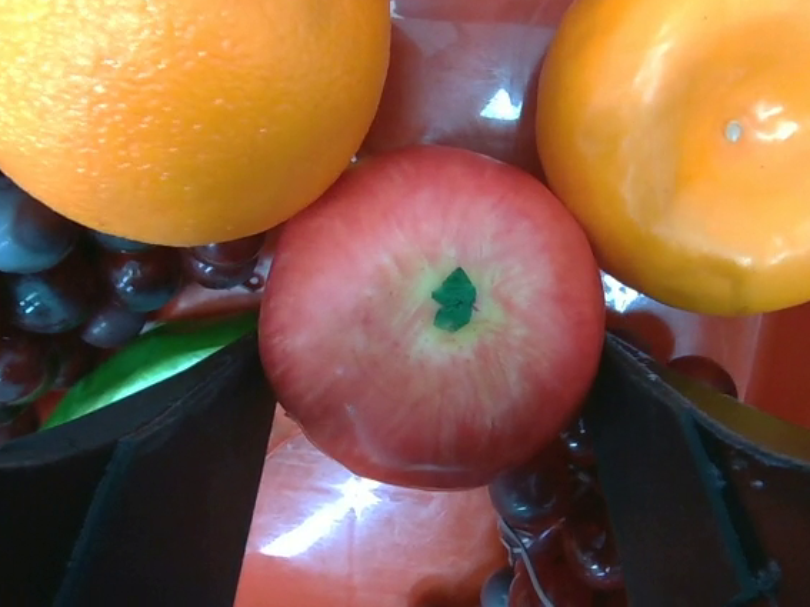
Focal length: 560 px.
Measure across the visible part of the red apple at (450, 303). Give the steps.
Physical span ≈ 6.9 cm
Edge pixels: (304, 432), (562, 206)
Apparent span = √((562 - 304)² + (432 - 206)²) = 343 px
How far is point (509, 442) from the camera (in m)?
0.104
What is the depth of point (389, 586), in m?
0.198
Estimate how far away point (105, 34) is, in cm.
7.1
